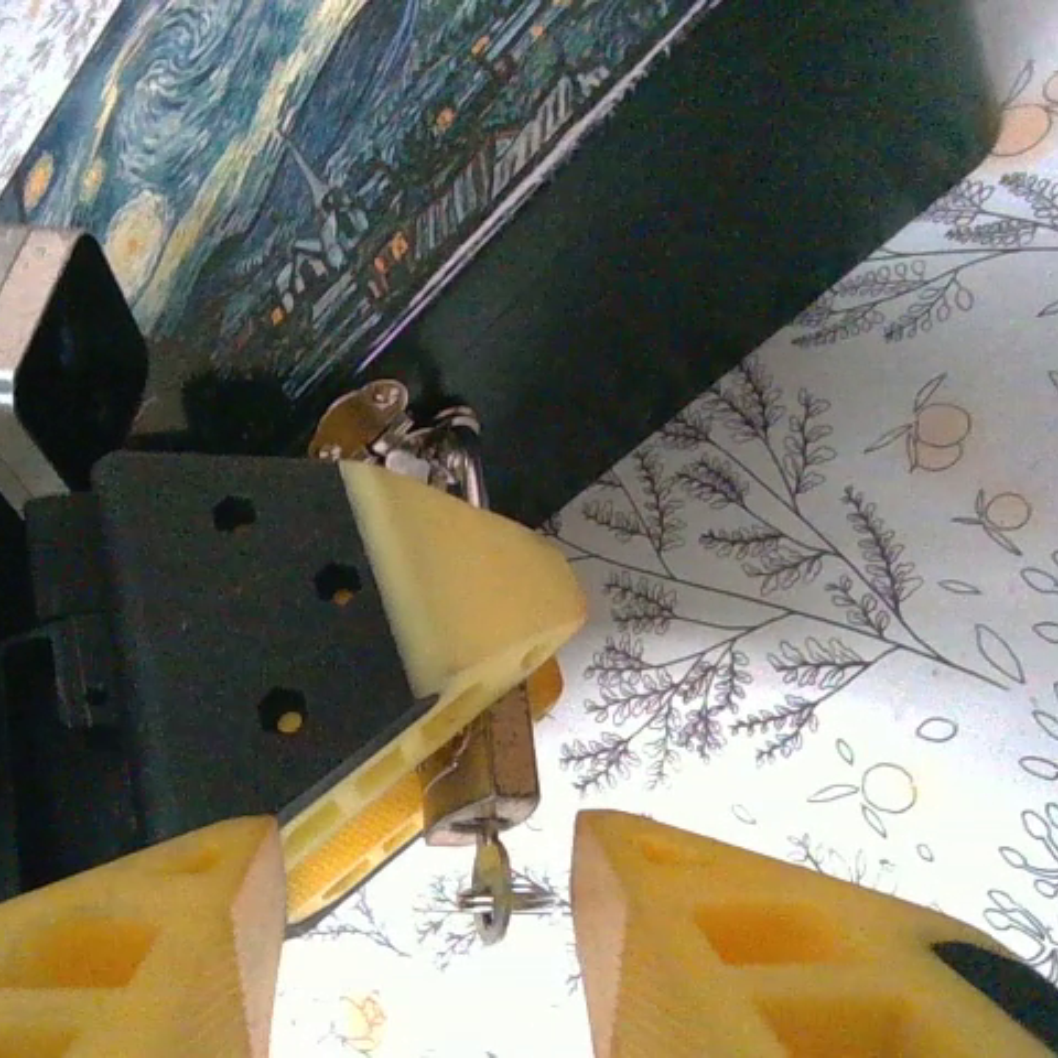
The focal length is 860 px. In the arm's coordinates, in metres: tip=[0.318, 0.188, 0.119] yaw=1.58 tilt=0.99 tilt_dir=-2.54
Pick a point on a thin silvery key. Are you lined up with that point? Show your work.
Thin silvery key: at (486, 880)
Going straight down, the gripper lands at: (769, 835)
Error right in the image ≈ -0.017 m
Error up in the image ≈ -0.005 m
Image right, in the arm's axes = (cos(yaw), sin(yaw)) = (cos(1.58), sin(1.58)) = (-0.009, 1.000)
Image up, in the arm's axes = (-sin(yaw), cos(yaw)) = (-1.000, -0.009)
Move = error right * image right + error up * image up = -0.017 * (-0.009, 1.000) + (-0.005) * (-1.000, -0.009) = (0.005, -0.017) m
Target = tip + move = (0.318, 0.188) + (0.005, -0.017) = (0.323, 0.171) m
Distance to move = sqrt(0.005^2 + (-0.017)^2) = 0.018 m
Lined up (within 0.02 m)? 0.018 < 0.02, so yes
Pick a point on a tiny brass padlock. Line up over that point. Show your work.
Tiny brass padlock: at (499, 761)
Going straight down, the gripper lands at: (769, 835)
Error right in the image ≈ -0.007 m
Error up in the image ≈ 0.011 m
Image right, in the arm's axes = (cos(yaw), sin(yaw)) = (cos(1.58), sin(1.58)) = (-0.009, 1.000)
Image up, in the arm's axes = (-sin(yaw), cos(yaw)) = (-1.000, -0.009)
Move = error right * image right + error up * image up = -0.007 * (-0.009, 1.000) + 0.011 * (-1.000, -0.009) = (-0.011, -0.007) m
Target = tip + move = (0.318, 0.188) + (-0.011, -0.007) = (0.307, 0.181) m
Distance to move = sqrt((-0.011)^2 + (-0.007)^2) = 0.013 m
Lined up before moving (within 0.02 m)? 0.013 < 0.02, so yes
